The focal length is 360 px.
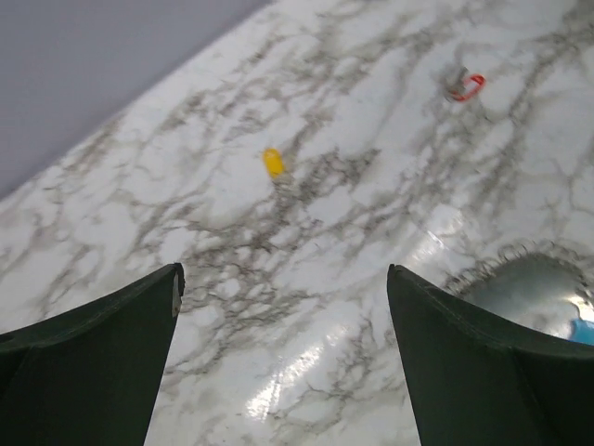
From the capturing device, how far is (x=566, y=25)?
484 millimetres

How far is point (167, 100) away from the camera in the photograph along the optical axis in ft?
1.843

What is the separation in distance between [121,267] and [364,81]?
41.8 cm

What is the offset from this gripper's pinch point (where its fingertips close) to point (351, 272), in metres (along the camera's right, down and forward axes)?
(0.067, 0.034, 0.275)

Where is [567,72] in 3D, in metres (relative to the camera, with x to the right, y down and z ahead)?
(0.343, -0.198, 0.461)

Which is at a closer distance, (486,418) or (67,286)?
(486,418)

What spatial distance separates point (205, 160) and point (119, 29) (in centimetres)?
21.0

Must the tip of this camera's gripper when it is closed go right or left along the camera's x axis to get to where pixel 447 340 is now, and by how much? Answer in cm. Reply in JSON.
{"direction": "right", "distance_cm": 4.4}

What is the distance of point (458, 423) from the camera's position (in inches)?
3.33

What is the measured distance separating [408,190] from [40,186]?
54.0 centimetres

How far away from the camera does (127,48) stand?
0.516 metres

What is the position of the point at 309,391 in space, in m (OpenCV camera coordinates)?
(0.011, 0.176, 0.389)

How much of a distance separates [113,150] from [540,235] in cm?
58.3

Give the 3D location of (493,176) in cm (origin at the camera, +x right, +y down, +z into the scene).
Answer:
(23.2, -6.2, 43.3)

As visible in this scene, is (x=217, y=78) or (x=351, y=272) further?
(x=217, y=78)

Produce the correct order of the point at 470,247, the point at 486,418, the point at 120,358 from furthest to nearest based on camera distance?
the point at 470,247
the point at 120,358
the point at 486,418

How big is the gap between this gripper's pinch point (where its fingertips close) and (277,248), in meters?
0.301

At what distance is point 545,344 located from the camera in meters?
0.071

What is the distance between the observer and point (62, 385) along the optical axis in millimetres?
75

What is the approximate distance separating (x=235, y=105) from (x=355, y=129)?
18.4 cm

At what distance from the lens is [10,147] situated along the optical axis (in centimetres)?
51.2

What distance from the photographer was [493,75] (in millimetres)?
478

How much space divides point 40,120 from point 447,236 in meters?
0.571

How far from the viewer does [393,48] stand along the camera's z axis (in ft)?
1.707

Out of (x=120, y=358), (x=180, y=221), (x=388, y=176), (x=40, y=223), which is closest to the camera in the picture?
(x=120, y=358)

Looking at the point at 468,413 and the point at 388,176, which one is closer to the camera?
the point at 468,413

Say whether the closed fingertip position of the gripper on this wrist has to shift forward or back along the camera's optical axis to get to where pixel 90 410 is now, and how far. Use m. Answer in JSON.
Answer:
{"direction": "back", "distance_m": 0.064}
